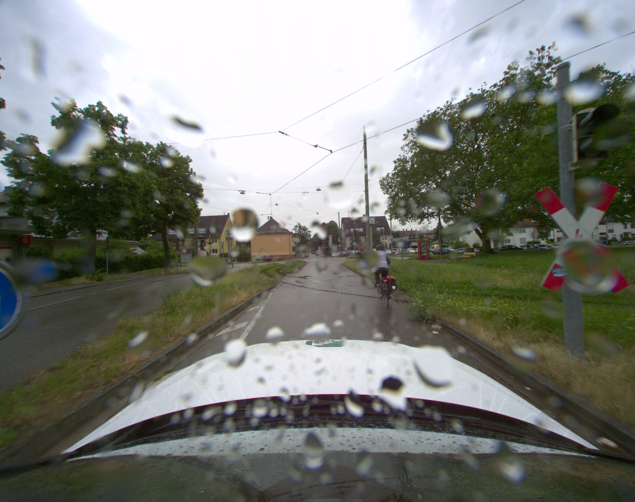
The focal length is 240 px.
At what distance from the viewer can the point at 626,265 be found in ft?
28.6

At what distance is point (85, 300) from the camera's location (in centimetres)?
215

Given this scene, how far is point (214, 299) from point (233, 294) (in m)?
0.84

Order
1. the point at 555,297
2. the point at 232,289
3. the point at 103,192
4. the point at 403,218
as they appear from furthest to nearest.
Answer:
1. the point at 403,218
2. the point at 103,192
3. the point at 232,289
4. the point at 555,297

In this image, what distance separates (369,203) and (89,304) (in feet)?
61.5

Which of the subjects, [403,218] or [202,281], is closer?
[202,281]

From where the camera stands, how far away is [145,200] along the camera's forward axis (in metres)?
19.2

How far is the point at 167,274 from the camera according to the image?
21330 mm

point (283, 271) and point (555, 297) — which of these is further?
point (283, 271)

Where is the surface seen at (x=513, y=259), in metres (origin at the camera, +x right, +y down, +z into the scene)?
(14.52, 0.71, 17.98)

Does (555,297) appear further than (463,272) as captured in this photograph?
No

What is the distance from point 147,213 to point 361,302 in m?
20.1

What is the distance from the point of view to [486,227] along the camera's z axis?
316 centimetres

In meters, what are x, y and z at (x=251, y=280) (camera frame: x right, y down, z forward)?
(-2.86, 1.25, 9.65)

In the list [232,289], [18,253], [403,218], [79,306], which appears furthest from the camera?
[403,218]

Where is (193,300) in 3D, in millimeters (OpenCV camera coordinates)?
(-3792, 1467, 7002)

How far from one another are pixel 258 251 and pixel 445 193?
46.4 meters

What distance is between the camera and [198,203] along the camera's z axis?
24.2m

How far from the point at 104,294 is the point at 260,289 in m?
6.92

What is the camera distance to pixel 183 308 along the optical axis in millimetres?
5770

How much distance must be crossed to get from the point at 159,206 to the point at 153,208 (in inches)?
34.9

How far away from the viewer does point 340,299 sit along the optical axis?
7392mm

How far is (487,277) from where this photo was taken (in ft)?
26.9
